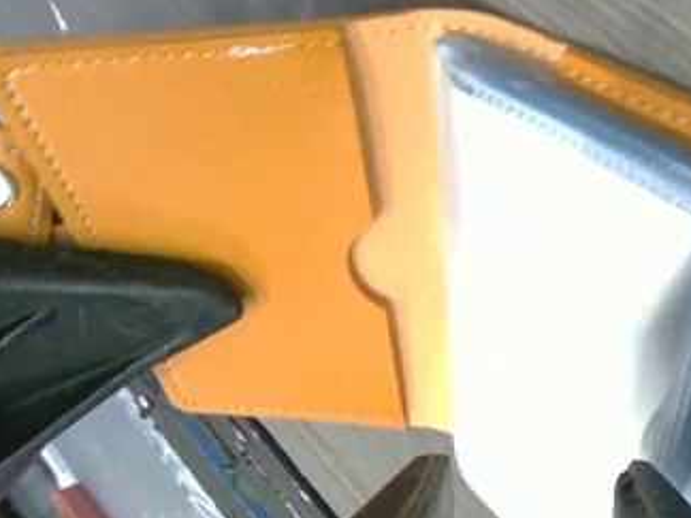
The spot at [282, 35] has a depth from the camera of 6.3 in.
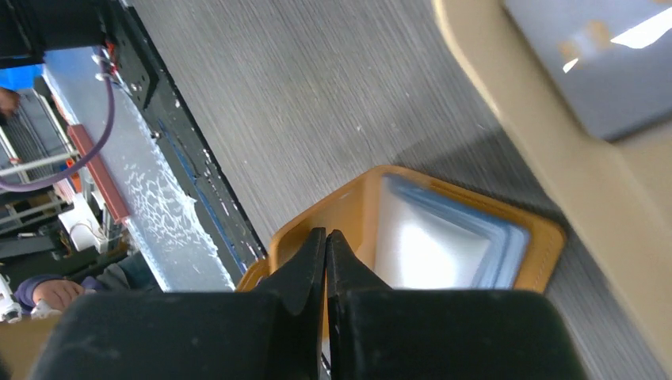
The spot at [494, 238] has a depth from the camera of 5.5 in.
